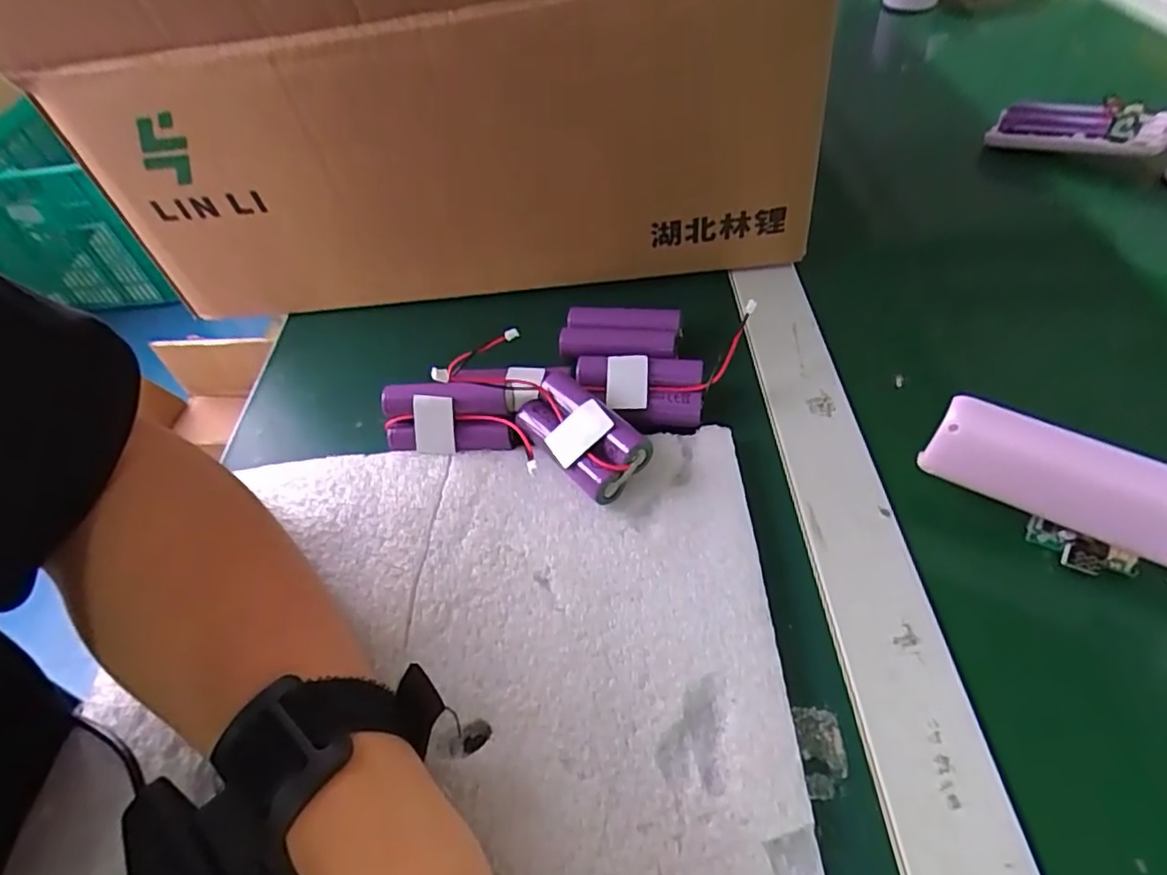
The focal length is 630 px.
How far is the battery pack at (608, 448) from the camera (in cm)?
29.9
